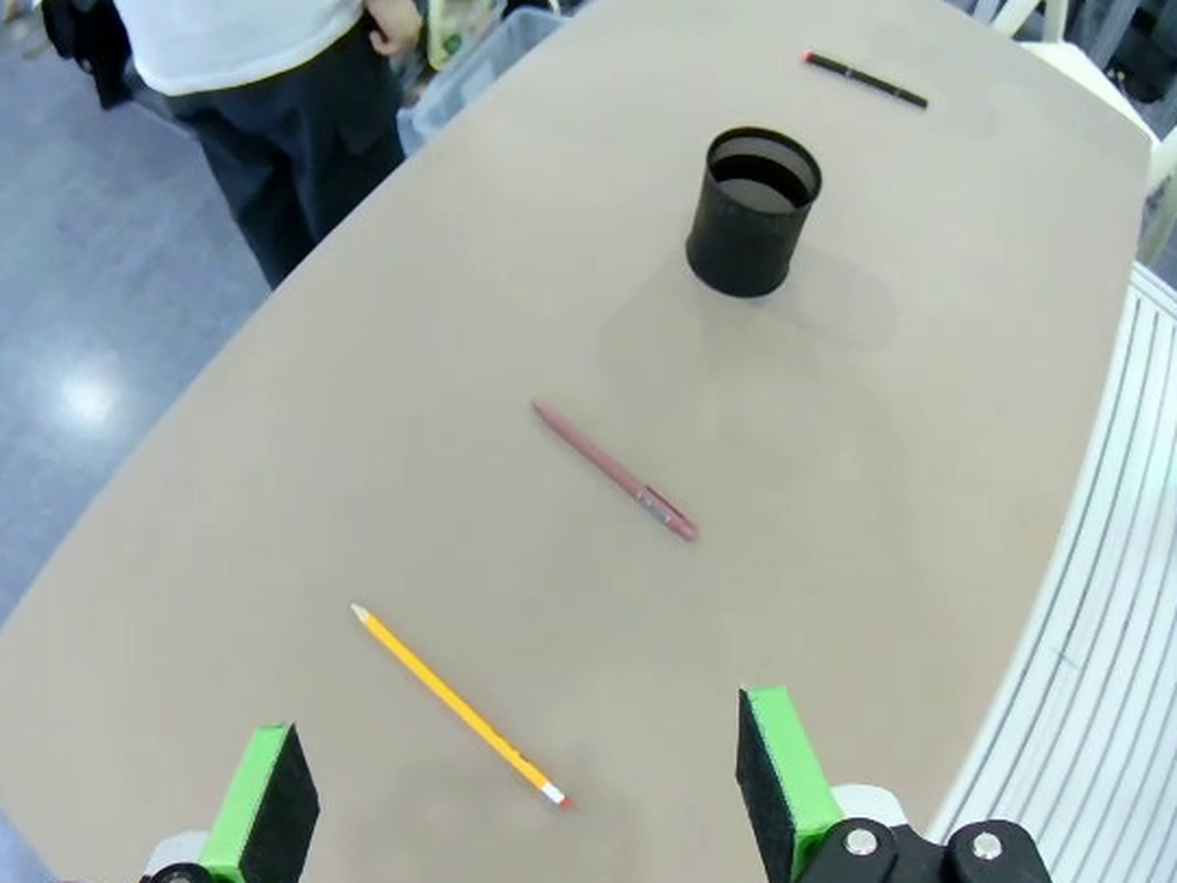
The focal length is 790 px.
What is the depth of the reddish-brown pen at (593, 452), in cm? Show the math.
True span ≈ 14.1 cm
Endpoints: (535, 404), (696, 538)
Span in the image = √((696 - 535)² + (538 - 404)²) = 209 px
Depth = focal length × true span / span in the image = 790 × 14.1 / 209 = 53.3 cm
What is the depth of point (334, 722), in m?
0.475
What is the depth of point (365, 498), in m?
0.524
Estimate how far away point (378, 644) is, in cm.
49.0
